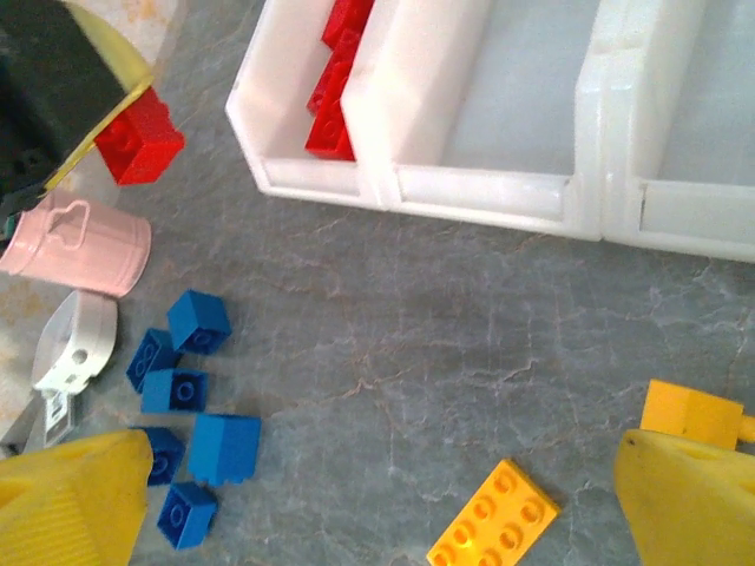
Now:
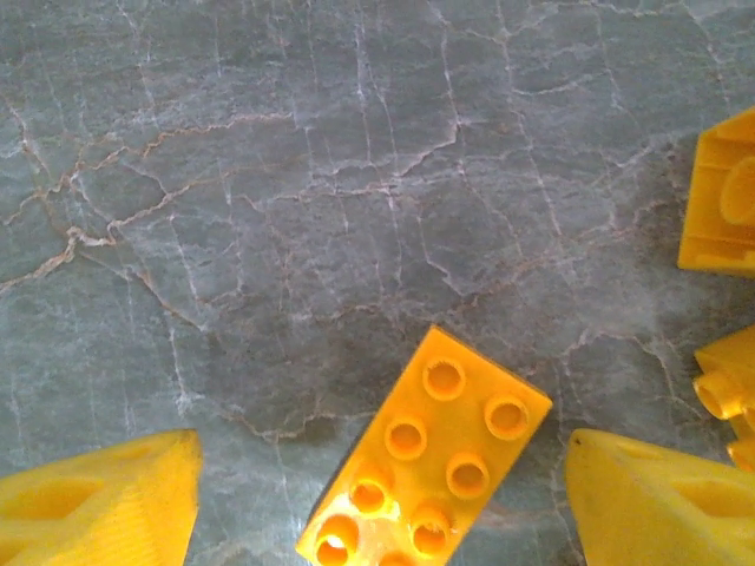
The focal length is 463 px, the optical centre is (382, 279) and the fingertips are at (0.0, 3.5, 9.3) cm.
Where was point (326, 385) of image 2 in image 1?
[455, 478]
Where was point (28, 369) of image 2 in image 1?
[332, 438]
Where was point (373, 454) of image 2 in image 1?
[466, 517]
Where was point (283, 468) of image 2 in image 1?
[429, 516]
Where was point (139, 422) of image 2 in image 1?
[371, 475]
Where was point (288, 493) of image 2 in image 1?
[430, 529]
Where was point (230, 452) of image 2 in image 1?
[406, 501]
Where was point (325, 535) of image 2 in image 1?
[438, 551]
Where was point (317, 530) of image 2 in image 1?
[436, 548]
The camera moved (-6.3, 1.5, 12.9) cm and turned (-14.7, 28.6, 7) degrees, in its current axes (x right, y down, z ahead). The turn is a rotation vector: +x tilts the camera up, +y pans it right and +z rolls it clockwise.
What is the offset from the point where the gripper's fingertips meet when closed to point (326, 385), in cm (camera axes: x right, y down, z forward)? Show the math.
In image 1: (455, 478)
Lens distortion: small
Without the rotation = (455, 478) rotated by (14.7, -28.6, -7) degrees = (236, 356)
Shift in x = 236 - 326 = -90 px
Pixels from centre = 236 - 382 = -146 px
Depth = (focal length * move right - pixels from centre * move ahead) / shift = (463 * (-6.3) - (-146) * 12.9) / (-90) = (-2916.9 - (-1883.4)) / (-90) = -1033.5 / (-90) = 11.5 cm
Right of the camera = (x - centre x) * depth / focal length = (326 - 382) * 11.5 / 463 = -1.4 cm
Down from the camera = (y - centre y) * depth / focal length = (385 - 279) * 11.5 / 463 = 2.6 cm
From the fingertips = (right, down, depth) - fingertips = (-1.4, 2.6, 11.5) - (0.0, 3.5, 9.3) = (-1.4, -0.9, 2.2) cm
Is that point where the fingertips would close? no
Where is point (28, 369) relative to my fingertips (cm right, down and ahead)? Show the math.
In image 1: (332, 438)
Lens distortion: too large to triangulate
Depth by eye ~ 12.7 cm
Right of the camera = (x - centre x) * depth / focal length = (28 - 382) * 12.7 / 463 = -9.7 cm
Down from the camera = (y - centre y) * depth / focal length = (369 - 279) * 12.7 / 463 = 2.5 cm
From the fingertips = (right, down, depth) - fingertips = (-9.7, 2.5, 12.7) - (0.0, 3.5, 9.3) = (-9.7, -1.0, 3.4) cm
Is that point where the fingertips would close? no
